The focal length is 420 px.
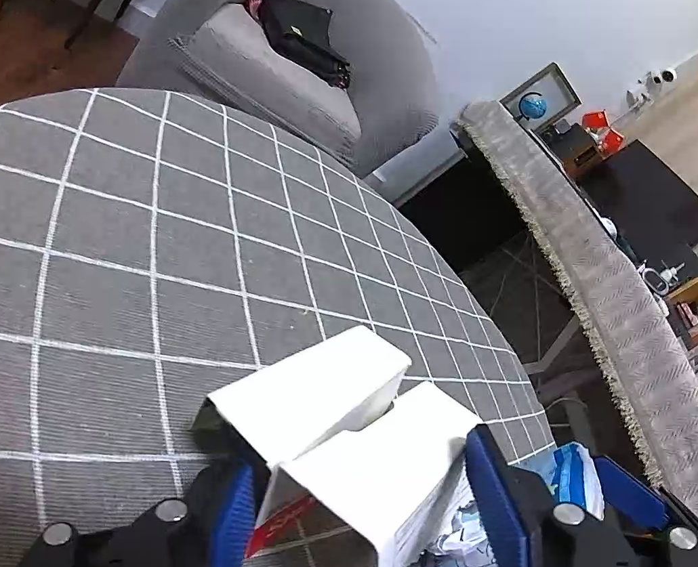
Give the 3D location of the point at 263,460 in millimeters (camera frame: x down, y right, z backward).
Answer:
(41, -21, -91)

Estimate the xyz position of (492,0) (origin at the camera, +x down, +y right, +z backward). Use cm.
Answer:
(-105.9, 50.0, -120.5)

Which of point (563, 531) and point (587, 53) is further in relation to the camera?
point (587, 53)

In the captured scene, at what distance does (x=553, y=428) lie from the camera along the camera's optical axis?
1.033m

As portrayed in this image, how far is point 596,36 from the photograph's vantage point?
125.6 cm

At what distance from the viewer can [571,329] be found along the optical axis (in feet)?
3.370

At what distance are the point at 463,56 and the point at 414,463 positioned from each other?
63.97 inches

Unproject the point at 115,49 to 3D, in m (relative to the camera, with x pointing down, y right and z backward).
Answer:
(-0.795, -0.774, -1.060)

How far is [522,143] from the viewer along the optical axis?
1.257 meters

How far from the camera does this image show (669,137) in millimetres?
1272

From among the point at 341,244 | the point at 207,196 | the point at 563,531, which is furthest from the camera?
the point at 341,244

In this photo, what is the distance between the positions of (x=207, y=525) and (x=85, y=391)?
55 millimetres

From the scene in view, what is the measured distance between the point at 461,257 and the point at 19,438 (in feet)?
5.661

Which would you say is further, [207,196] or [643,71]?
[643,71]

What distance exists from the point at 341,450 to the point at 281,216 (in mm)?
149

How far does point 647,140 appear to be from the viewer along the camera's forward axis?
53.36 inches

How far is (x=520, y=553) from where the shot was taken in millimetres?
63

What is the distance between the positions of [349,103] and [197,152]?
98.4 cm

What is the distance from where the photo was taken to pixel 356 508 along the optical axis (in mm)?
81

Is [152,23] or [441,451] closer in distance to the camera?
[441,451]

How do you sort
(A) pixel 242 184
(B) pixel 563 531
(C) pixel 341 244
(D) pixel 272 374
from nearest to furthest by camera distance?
1. (B) pixel 563 531
2. (D) pixel 272 374
3. (A) pixel 242 184
4. (C) pixel 341 244

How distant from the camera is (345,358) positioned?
0.135m

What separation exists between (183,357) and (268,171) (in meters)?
0.139
